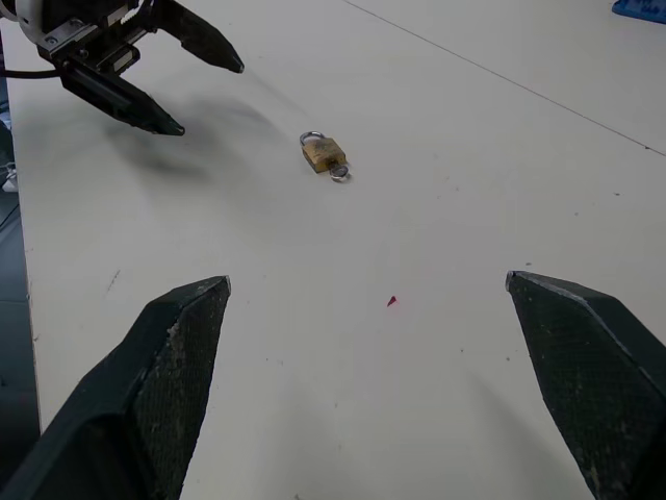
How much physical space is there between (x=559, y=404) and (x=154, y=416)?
0.248ft

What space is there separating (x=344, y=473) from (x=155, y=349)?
0.108m

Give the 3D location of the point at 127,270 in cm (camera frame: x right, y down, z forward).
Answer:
(-11.2, 1.1, 22.6)

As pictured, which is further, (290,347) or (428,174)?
(428,174)

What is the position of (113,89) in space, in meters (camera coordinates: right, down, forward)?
(-0.125, -0.094, 0.235)

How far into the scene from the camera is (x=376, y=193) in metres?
0.258

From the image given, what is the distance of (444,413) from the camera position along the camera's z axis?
15.5 cm

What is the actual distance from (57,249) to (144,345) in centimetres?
21.9

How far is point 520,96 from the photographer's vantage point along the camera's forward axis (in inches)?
13.12

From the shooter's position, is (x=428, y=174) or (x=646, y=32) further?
(x=646, y=32)

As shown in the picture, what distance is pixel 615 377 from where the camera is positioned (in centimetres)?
6.5

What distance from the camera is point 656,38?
1.327ft

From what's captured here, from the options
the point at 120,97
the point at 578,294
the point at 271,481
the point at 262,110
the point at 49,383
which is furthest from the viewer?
the point at 262,110

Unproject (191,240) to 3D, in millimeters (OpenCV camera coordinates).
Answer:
(-79, -6, 238)

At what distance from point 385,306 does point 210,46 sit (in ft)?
0.719

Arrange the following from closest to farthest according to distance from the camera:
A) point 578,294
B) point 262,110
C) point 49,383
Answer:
point 578,294
point 49,383
point 262,110

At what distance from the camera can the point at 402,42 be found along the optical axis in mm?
414

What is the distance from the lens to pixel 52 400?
178 mm

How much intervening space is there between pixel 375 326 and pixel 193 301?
12.6 centimetres

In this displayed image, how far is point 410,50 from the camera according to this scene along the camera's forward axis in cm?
40.0

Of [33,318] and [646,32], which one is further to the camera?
[646,32]

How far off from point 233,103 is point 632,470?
340mm

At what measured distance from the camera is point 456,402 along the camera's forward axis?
15.6 centimetres
